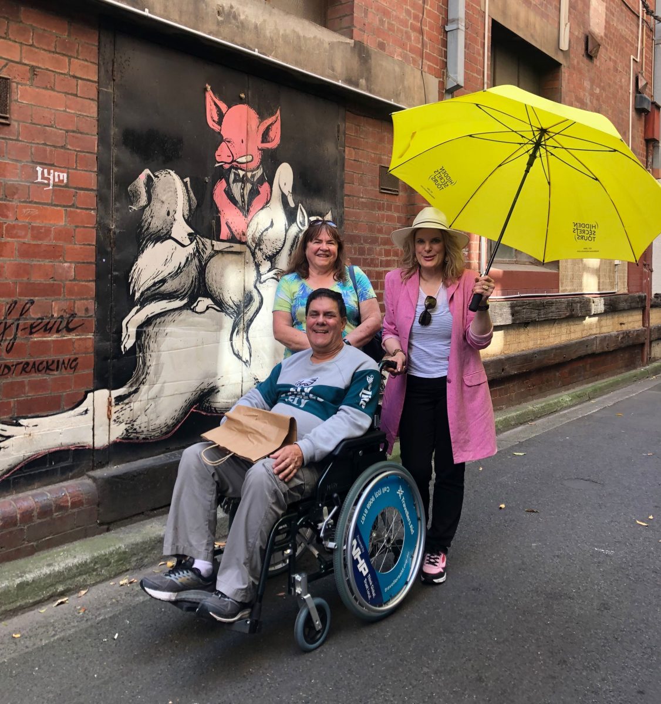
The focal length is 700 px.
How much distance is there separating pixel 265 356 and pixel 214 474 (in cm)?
237

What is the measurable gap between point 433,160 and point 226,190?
188 centimetres

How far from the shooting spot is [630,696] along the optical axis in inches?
107

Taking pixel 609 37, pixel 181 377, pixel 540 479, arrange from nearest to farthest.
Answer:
pixel 181 377
pixel 540 479
pixel 609 37

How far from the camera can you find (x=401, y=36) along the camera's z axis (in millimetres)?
6559

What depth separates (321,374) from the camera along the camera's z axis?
10.8 feet

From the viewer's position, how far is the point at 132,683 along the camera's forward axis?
2.79m

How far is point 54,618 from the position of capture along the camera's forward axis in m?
3.36

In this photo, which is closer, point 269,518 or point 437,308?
point 269,518

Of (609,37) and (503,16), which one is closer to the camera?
(503,16)

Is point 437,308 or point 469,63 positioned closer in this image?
point 437,308

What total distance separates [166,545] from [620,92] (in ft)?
36.5

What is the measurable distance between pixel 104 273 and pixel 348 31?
3.33 m

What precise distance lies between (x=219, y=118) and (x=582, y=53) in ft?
23.5

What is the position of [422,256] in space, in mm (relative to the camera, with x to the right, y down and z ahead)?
(475, -494, 3604)

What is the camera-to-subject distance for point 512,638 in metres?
3.15

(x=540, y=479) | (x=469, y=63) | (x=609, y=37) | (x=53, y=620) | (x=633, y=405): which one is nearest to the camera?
(x=53, y=620)

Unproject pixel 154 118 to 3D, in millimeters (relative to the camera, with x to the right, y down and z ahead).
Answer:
(-1113, -1472, 4395)

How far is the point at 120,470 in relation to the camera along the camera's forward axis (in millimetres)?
4180

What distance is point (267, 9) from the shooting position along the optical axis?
5.05 metres

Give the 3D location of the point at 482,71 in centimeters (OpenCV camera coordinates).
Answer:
(168, -311, 770)

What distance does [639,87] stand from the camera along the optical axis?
468 inches

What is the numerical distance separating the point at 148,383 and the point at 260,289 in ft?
4.06
